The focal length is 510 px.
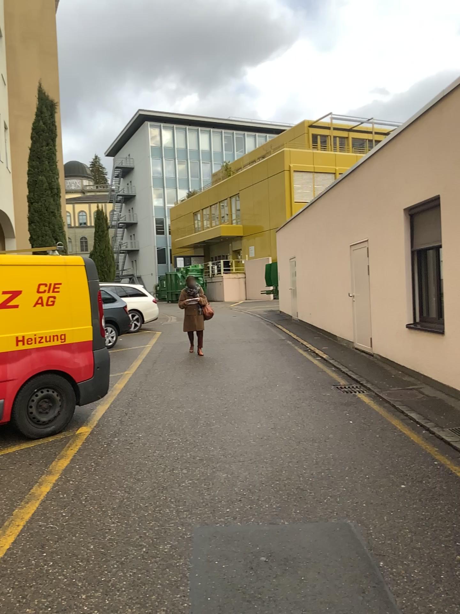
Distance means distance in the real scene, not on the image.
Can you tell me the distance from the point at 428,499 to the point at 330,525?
2.86 ft

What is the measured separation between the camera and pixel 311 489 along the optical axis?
3783mm

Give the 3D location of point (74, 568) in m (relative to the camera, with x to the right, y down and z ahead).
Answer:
(-0.86, 1.48, 2.81)

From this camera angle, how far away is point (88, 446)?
4809 millimetres

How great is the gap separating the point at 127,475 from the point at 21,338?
184 centimetres

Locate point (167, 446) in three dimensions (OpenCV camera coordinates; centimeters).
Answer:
(-57, 134, 469)

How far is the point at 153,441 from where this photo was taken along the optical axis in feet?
15.9

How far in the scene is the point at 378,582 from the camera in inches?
105

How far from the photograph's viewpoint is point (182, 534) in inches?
124

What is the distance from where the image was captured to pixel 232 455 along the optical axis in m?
4.45

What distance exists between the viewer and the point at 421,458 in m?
4.28

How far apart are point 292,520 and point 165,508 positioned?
2.84 feet

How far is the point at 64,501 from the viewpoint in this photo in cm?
366

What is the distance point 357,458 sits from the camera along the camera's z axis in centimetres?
435

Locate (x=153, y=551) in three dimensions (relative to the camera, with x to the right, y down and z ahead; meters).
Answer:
(-0.44, 1.46, 2.96)
